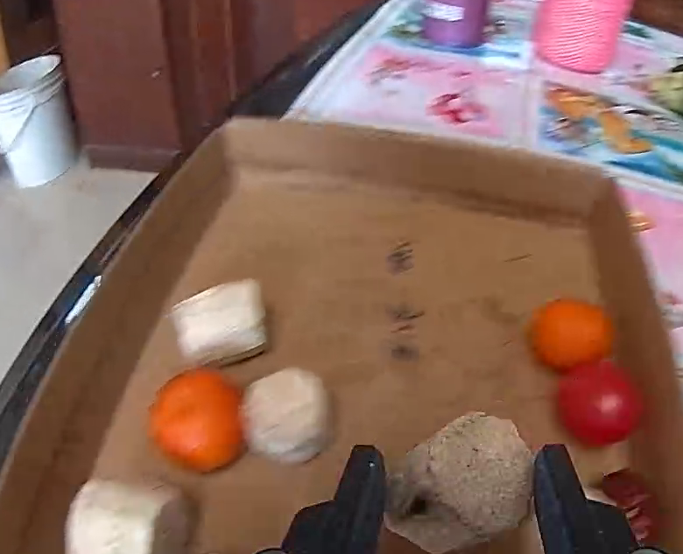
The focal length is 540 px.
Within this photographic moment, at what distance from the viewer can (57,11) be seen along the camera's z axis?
4.283 ft

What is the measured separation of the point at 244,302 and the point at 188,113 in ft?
4.790

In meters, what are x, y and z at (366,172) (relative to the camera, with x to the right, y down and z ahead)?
(0.012, -0.054, 0.275)

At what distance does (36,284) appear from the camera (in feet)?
4.342

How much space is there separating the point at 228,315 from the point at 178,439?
5.0cm

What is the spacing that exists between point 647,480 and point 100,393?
0.649ft

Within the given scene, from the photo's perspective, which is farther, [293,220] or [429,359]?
[293,220]

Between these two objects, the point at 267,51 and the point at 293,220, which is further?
the point at 267,51

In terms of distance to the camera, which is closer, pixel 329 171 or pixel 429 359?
pixel 429 359

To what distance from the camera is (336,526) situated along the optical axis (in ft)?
0.289

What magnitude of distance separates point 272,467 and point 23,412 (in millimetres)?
118

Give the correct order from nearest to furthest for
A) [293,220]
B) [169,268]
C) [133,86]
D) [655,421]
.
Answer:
[655,421]
[169,268]
[293,220]
[133,86]

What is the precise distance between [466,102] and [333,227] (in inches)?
6.83

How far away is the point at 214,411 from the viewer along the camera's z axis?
16.2 centimetres

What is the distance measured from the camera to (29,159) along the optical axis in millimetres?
1579

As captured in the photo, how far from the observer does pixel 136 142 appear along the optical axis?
1.570m

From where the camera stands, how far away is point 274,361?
0.205 m

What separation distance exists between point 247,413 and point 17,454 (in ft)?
0.256

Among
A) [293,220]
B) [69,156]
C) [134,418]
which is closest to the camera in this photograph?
[134,418]

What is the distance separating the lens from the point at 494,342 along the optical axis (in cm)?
20.9

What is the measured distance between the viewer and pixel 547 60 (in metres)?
0.437

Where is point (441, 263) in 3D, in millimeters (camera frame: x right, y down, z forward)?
(45, -6, 242)

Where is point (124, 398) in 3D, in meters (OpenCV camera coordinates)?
(-0.086, 0.045, 0.195)
